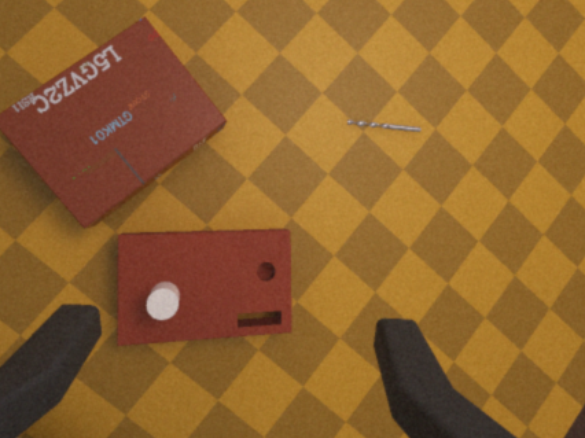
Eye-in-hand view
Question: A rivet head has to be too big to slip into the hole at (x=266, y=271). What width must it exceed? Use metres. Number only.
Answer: 0.011

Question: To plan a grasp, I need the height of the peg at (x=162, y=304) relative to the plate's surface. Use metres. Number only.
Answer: 0.019

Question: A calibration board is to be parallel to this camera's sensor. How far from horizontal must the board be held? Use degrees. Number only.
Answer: 14

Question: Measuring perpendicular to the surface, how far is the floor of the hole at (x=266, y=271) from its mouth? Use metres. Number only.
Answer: 0.008

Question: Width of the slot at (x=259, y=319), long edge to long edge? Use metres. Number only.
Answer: 0.008

